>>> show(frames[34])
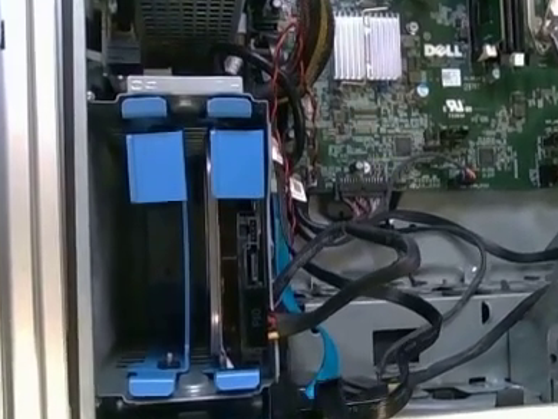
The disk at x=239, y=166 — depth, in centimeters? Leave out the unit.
21.7

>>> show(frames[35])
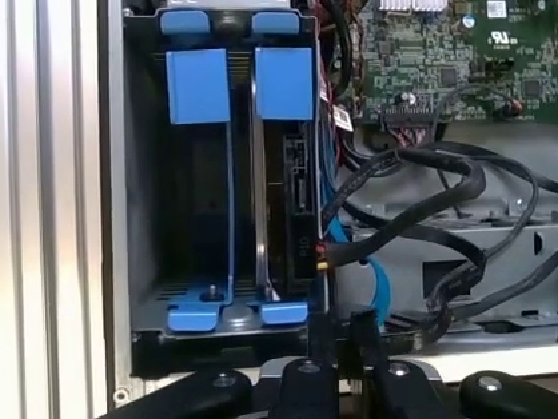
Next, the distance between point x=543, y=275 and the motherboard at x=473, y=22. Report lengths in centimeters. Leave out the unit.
17.0

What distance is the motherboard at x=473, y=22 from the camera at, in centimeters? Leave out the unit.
32.4

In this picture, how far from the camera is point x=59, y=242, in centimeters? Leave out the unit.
32.9

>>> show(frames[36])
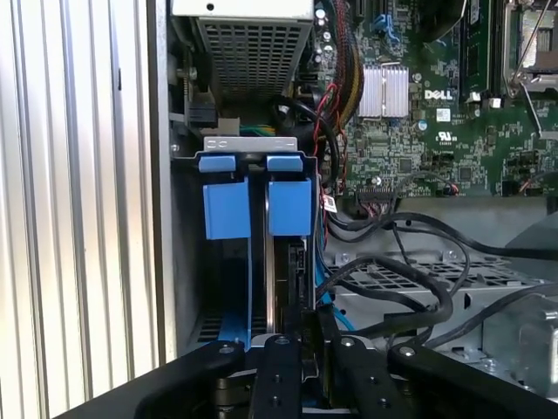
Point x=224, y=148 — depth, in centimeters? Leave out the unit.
16.1

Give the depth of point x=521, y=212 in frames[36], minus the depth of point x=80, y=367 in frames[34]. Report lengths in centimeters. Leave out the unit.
14.2

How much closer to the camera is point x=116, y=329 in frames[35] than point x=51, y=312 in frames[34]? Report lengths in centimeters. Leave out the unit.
16.9

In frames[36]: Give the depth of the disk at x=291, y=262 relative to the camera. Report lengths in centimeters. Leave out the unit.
17.3

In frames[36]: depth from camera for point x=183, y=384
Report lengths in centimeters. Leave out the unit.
8.7

